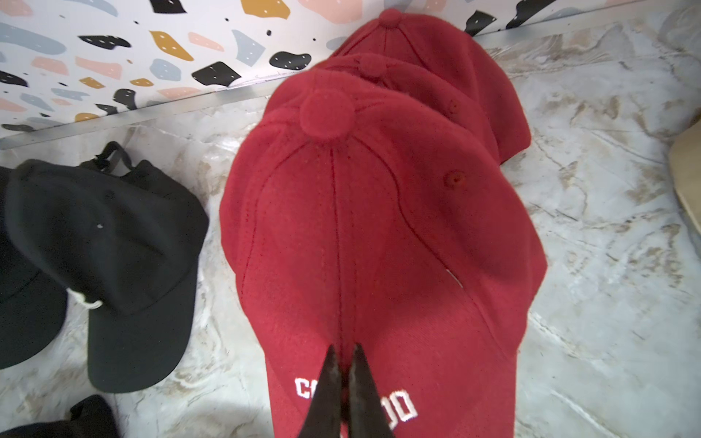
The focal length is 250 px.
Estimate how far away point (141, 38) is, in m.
0.25
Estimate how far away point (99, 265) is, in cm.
23.3
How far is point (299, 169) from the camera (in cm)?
9.1
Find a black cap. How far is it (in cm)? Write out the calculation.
Location: (110, 233)
Edges: (75, 167), (181, 356)
Span in pixels = √((181 − 75)² + (356 − 167)²) = 217 px
Actual span ≈ 20.3 cm
Distance from the camera = focal length × actual span ÷ span in pixels = 250 × 20.3 ÷ 217 = 23.4 cm
